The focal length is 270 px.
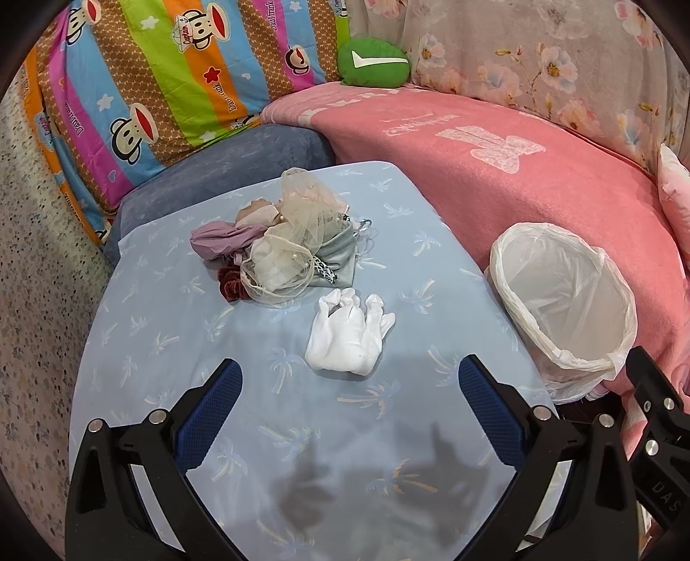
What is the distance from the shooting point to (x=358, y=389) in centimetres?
23.7

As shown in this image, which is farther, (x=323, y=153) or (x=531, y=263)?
(x=323, y=153)

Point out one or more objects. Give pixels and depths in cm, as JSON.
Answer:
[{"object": "table", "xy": [173, 345], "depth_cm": 28.4}]

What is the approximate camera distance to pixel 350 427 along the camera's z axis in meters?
0.212

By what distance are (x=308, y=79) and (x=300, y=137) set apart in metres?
0.495

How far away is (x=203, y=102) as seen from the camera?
0.704 m

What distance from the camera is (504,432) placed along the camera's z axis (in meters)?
0.065

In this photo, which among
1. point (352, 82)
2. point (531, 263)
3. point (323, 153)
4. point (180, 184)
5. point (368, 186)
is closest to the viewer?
point (531, 263)

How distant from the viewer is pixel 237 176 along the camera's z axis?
0.666 m

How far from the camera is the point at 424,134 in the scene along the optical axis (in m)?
0.520

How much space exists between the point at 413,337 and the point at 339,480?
0.160m

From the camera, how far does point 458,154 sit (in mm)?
450

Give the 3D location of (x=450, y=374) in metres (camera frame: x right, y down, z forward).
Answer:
(0.097, 0.090, 0.235)

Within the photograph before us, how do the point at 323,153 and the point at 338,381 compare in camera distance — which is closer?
the point at 338,381

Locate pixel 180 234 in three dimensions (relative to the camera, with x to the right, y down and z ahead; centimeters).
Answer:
(-34.7, -9.7, 45.3)

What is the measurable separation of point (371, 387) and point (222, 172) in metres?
0.704

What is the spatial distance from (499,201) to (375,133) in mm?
344

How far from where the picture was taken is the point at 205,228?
311 millimetres
